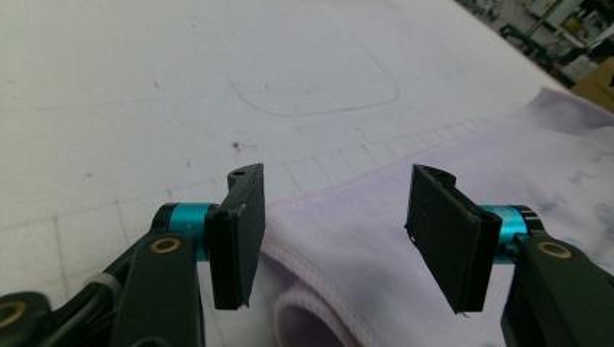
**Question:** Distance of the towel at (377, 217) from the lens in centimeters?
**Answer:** approx. 16.3 cm

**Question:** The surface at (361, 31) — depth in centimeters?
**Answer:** approx. 31.1 cm

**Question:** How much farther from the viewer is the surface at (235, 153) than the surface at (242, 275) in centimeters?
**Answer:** approx. 8.5 cm

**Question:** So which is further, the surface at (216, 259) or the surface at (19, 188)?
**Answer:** the surface at (19, 188)

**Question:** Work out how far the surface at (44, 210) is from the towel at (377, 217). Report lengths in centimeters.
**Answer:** approx. 14.1 cm

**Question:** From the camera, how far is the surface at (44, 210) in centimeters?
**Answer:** approx. 11.2 cm

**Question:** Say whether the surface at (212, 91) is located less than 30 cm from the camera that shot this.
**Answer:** yep

